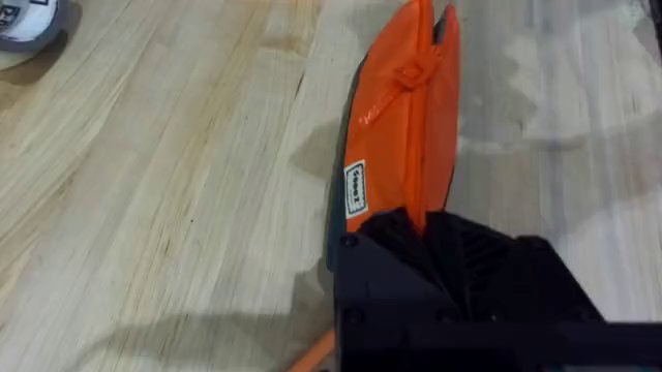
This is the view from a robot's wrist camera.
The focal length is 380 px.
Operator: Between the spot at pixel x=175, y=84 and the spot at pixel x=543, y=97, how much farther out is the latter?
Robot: 5.6cm.
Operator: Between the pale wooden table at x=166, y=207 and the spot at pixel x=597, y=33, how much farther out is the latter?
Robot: 14.9cm.
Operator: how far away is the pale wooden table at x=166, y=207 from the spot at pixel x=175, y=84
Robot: 11.1cm.
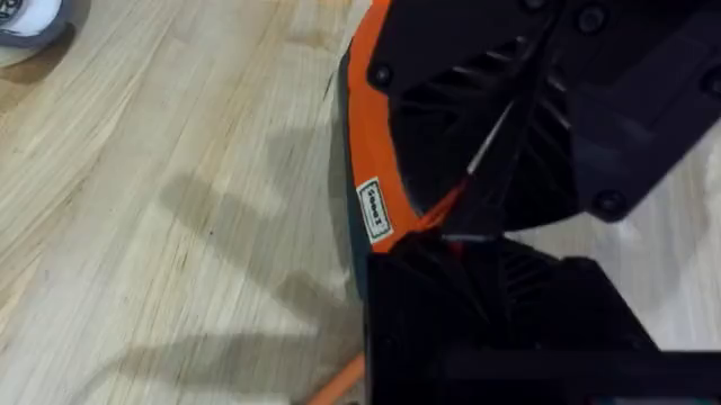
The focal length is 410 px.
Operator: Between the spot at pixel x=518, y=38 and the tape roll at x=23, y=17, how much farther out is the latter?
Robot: 15.5cm.
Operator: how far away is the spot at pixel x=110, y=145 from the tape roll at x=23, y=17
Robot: 10.9cm.
